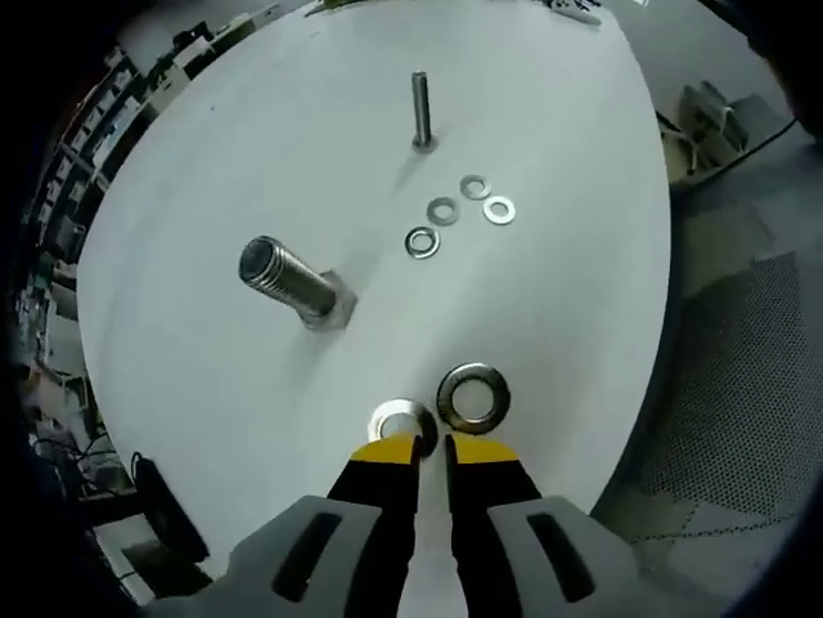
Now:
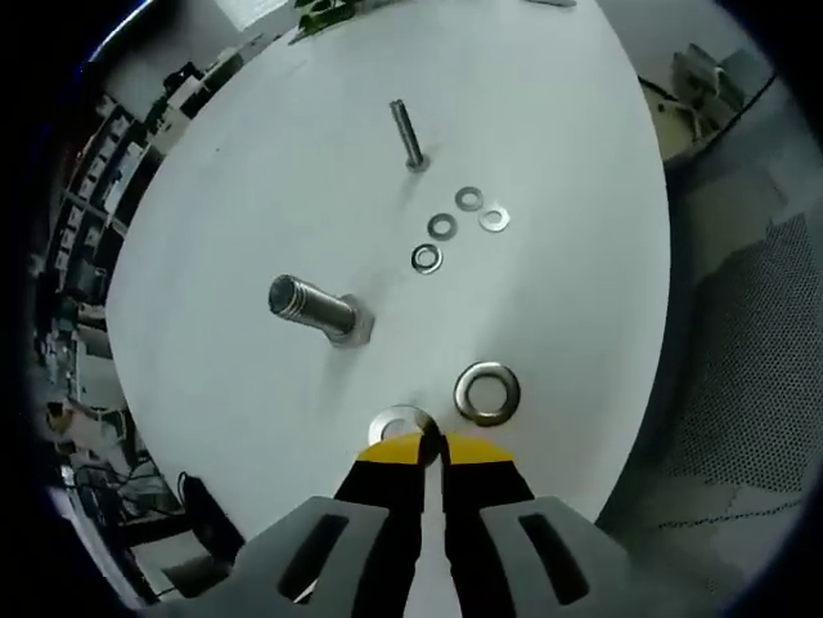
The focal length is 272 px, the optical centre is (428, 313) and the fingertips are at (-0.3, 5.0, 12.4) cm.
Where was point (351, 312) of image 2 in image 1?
[331, 291]
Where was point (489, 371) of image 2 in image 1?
[478, 373]
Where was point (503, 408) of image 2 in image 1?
[489, 416]
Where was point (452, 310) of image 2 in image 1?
[443, 302]
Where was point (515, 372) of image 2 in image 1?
[505, 377]
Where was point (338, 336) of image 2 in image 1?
[313, 317]
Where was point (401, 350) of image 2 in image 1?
[383, 341]
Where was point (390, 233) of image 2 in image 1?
[384, 211]
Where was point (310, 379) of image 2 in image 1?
[278, 362]
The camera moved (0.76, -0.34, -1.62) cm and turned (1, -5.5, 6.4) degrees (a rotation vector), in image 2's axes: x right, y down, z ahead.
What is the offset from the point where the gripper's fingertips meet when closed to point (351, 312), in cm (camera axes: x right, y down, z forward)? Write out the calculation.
Match in image 1: (331, 291)
Lens distortion: small
With the camera's turn undone = (331, 291) rotated by (-1, 5.5, -6.4) degrees = (358, 306)
Shift in x = 358 − 351 = 7 px, too small to triangulate
Estimated depth ≈ 15.6 cm
Right of the camera = (x − centre x) × depth / focal length = (351 − 428) × 15.6 / 272 = -4.4 cm
Down from the camera = (y − centre y) × depth / focal length = (312 − 313) × 15.6 / 272 = -0.1 cm
From the fingertips = (right, down, depth) − fingertips = (-4.4, -0.1, 15.6) − (-0.3, 5.0, 12.4) = (-4.1, -5.1, 3.2) cm
Between the fingers? no
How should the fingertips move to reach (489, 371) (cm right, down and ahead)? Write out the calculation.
Match in image 1: (478, 373)
Lens distortion: small
With the camera's turn undone = (478, 373) rotated by (-1, 5.5, -6.4) degrees = (513, 372)
Shift in x = 513 − 489 = 24 px
Pixels from centre = 513 − 428 = 85 px
Depth = (focal length × move right − pixels from centre × move ahead) / shift = (272 × 0.76 − 85 × (-1.62)) / 24 = (206.72 − (-137.7)) / 24 = 344.42 / 24 = 14.4 cm
Right of the camera = (x − centre x) × depth / focal length = (489 − 428) × 14.4 / 272 = 3.2 cm
Down from the camera = (y − centre y) × depth / focal length = (371 − 313) × 14.4 / 272 = 3.1 cm
From the fingertips = (right, down, depth) − fingertips = (3.2, 3.1, 14.4) − (-0.3, 5.0, 12.4) = (3.5, -1.9, 2.0) cm
Between the fingers? no
